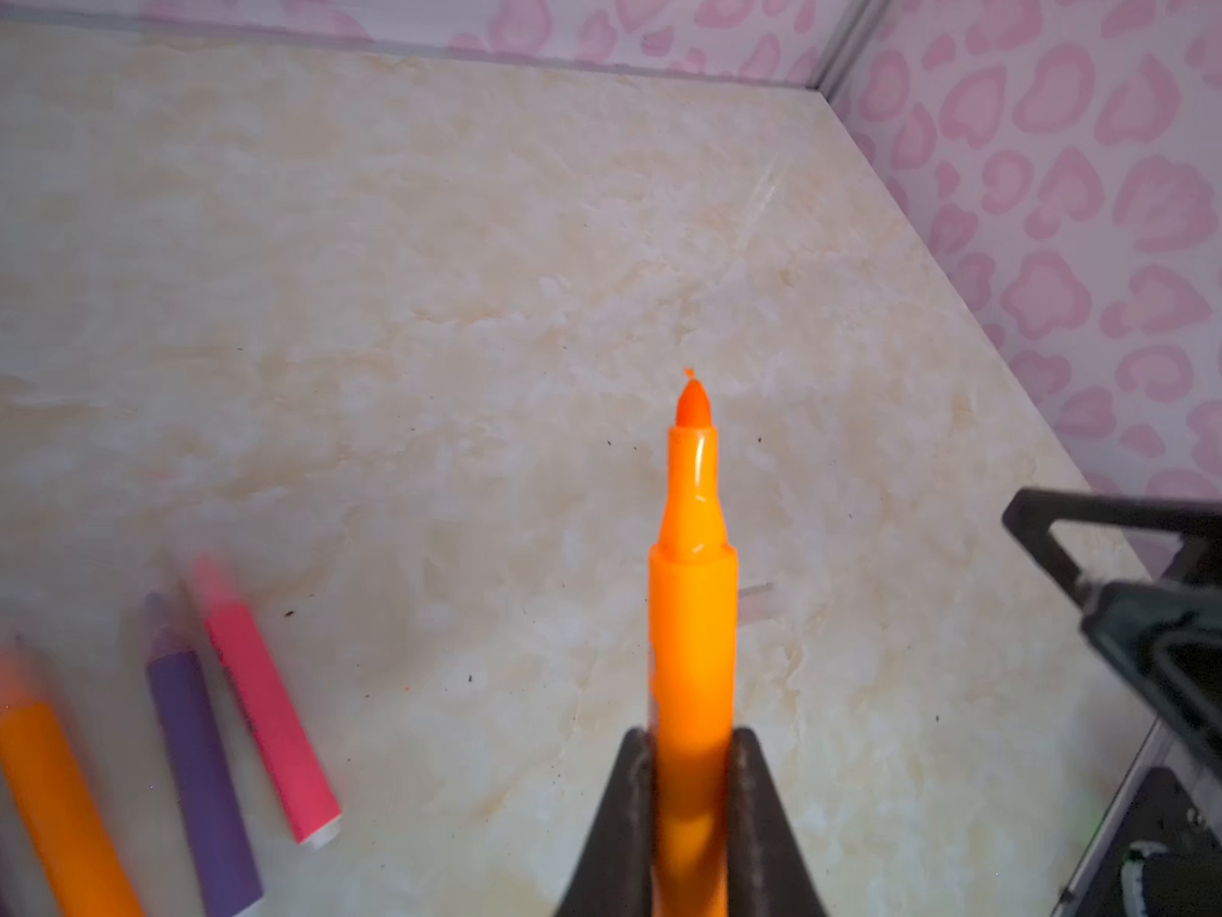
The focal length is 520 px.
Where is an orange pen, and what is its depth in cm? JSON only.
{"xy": [703, 622], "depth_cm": 7.8}
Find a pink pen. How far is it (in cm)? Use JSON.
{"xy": [286, 750], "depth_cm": 20.6}
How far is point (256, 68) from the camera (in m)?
0.342
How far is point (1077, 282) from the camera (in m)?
0.549
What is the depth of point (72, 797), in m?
0.180
